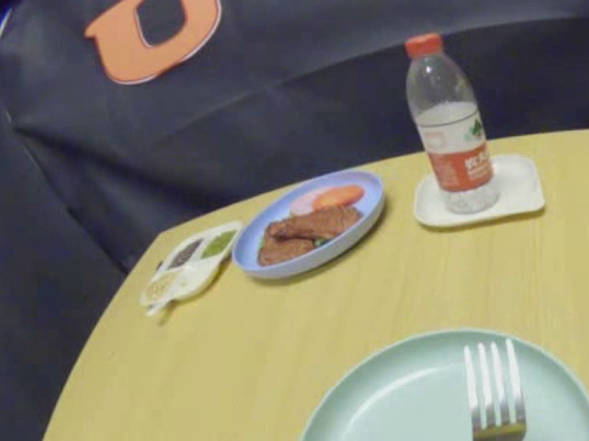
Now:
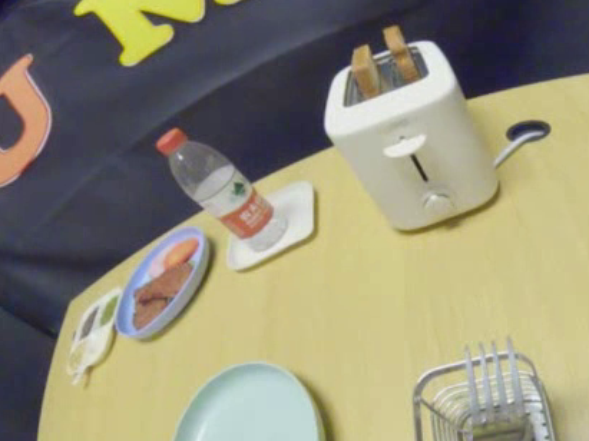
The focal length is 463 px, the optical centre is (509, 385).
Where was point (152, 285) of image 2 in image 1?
[297, 221]
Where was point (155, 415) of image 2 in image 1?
[265, 374]
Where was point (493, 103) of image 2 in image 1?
out of view
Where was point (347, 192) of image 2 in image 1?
out of view
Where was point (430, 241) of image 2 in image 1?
out of view
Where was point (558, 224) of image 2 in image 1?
out of view
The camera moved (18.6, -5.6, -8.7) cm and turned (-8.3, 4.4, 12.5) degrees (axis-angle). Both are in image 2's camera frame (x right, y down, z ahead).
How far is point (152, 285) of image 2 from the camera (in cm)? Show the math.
Match in image 1: (297, 221)
Lens distortion: too large to triangulate
Estimated depth ~ 50.6 cm
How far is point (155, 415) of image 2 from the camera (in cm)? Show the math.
Match in image 1: (265, 374)
Lens distortion: too large to triangulate
Estimated depth ~ 44.5 cm
